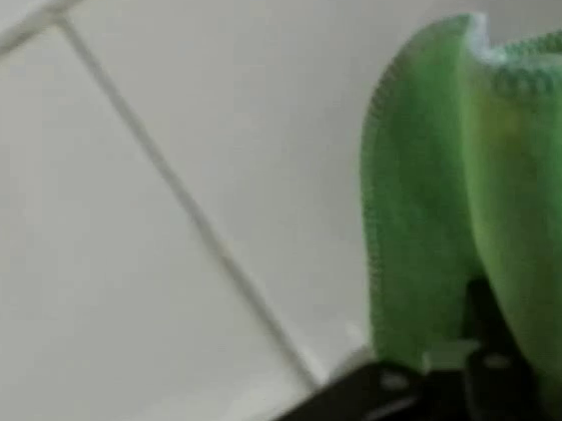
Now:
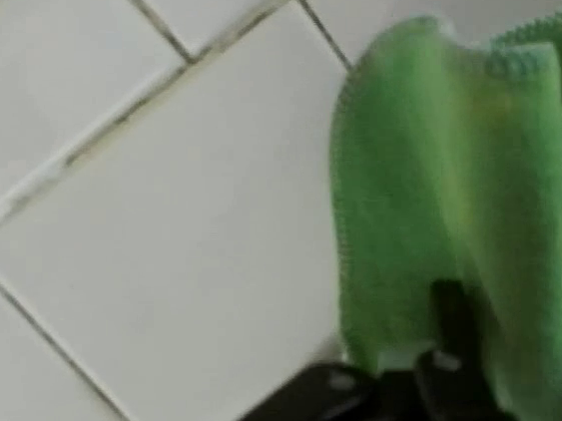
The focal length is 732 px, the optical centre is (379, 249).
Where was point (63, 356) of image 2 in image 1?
out of view
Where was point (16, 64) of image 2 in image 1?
out of view
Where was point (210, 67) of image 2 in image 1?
out of view
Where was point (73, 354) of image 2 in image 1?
out of view
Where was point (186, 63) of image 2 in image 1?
out of view
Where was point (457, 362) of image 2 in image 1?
on the gripper
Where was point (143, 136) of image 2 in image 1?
out of view
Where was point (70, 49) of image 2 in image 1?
out of view
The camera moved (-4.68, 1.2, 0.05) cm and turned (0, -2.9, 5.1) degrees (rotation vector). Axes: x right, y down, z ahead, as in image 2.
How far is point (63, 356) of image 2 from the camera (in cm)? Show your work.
In image 1: out of view, so can't triangulate
Depth by eye ≈ 20.0 cm
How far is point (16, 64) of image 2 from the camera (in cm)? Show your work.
In image 1: out of view, so can't triangulate
Depth by eye ≈ 17.1 cm
